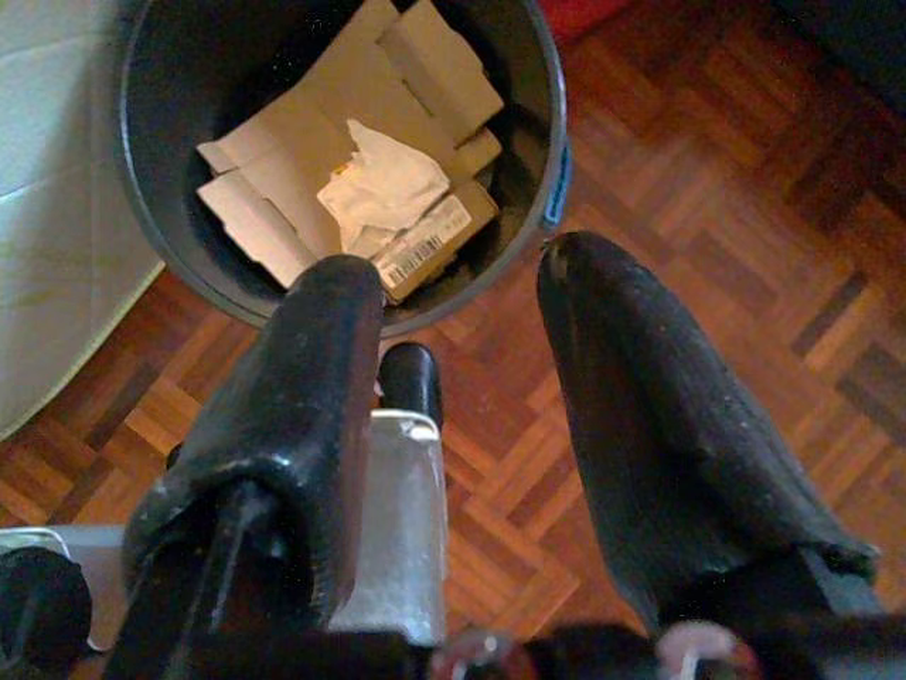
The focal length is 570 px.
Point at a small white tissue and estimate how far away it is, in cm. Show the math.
Pixel: (391, 183)
Edges: (331, 176), (417, 218)
Size in pixels = √((417 − 331)² + (218 − 176)²) = 96 px
True size ≈ 8.5 cm
Distance = focal length × true size / size in pixels = 570 × 8.5 / 96 = 50.5 cm
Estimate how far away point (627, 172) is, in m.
0.65
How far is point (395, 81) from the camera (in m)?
0.46
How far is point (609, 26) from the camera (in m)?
0.62
